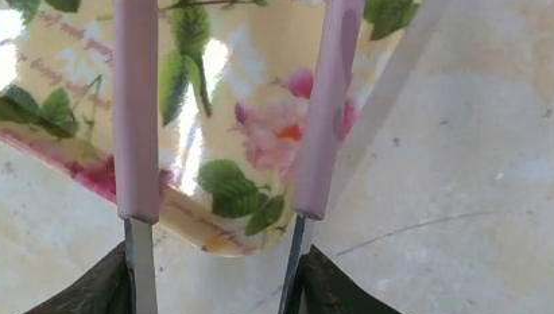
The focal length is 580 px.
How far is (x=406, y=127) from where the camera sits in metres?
0.203

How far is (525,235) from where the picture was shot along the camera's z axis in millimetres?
205

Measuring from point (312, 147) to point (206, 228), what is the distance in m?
0.086

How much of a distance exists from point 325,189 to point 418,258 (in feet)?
0.319

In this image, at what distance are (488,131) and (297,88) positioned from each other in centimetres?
6.7

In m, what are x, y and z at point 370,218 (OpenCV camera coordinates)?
(0.032, 0.022, 0.205)

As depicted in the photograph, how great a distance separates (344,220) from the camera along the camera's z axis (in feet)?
0.675

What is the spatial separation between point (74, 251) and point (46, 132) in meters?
0.045

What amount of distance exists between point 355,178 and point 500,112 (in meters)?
0.053

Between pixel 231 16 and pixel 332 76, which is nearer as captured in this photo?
pixel 332 76

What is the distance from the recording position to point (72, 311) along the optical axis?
9.2 centimetres

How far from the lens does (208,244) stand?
19.2 cm

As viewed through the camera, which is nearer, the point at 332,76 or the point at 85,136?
the point at 332,76

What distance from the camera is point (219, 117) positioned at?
0.201 m

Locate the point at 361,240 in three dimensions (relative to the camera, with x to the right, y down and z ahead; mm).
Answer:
(29, 29, 206)

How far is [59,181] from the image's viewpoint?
20.7cm

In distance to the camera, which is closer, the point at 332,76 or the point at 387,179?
the point at 332,76

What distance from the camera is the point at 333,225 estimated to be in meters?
0.206

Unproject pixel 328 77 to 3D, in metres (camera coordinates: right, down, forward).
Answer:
(0.010, -0.016, 0.121)

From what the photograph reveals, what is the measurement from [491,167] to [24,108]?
0.164m

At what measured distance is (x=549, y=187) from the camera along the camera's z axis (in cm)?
20.4
